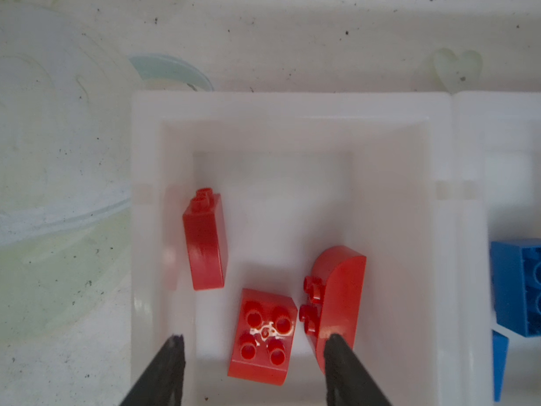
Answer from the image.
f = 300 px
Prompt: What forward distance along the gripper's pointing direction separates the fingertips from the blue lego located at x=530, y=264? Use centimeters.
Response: The blue lego located at x=530, y=264 is 6.8 cm ahead.

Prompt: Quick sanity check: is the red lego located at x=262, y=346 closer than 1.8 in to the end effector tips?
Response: no

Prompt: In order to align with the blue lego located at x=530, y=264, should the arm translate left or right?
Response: Right!

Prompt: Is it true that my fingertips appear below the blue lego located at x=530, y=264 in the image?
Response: Yes.

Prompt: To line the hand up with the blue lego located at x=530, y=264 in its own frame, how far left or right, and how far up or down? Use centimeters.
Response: Move the gripper 15.5 cm right and 2.3 cm down.

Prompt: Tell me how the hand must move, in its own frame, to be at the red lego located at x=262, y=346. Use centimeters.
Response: The fingertips will meet the red lego located at x=262, y=346 after a gripper-frame move of 0.3 cm right, 5.8 cm down and 4.6 cm forward.

